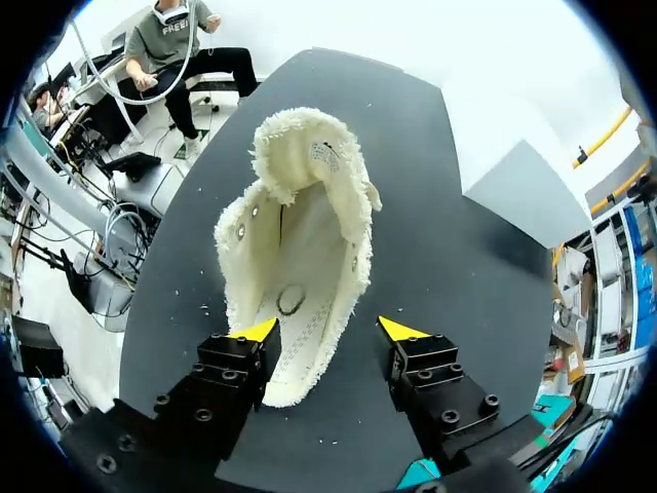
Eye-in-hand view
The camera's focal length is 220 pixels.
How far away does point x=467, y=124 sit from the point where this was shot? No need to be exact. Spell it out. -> Eleven inches
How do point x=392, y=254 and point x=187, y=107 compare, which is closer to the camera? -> Point x=392, y=254
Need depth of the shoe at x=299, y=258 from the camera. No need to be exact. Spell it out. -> Eight inches
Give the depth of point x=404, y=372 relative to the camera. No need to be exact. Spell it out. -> Three inches
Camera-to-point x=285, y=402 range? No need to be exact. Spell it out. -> Five inches
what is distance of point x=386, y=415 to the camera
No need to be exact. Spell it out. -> Seven inches
